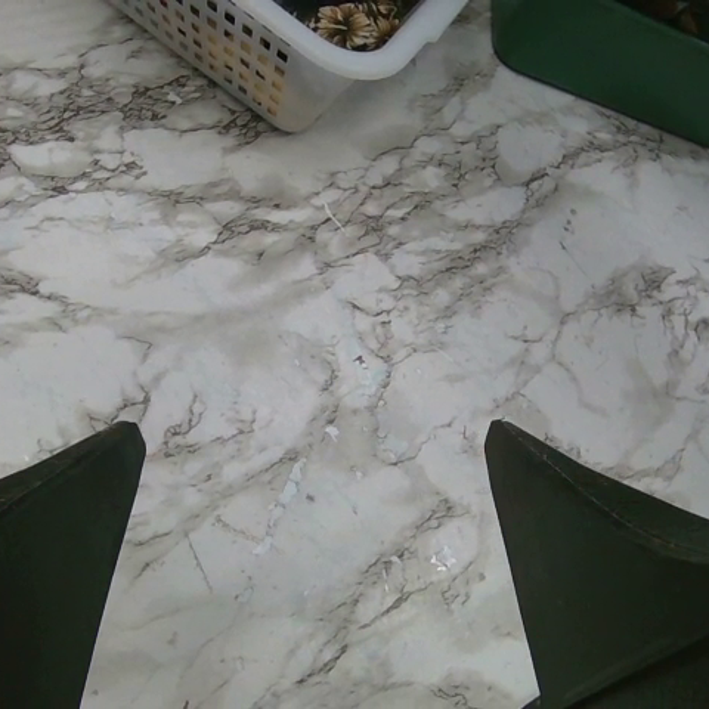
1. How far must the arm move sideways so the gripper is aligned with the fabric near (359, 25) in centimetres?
Right by 1.6 cm
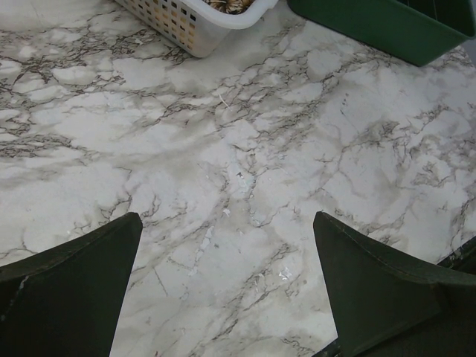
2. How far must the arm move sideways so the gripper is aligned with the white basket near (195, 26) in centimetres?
Left by 3.7 cm
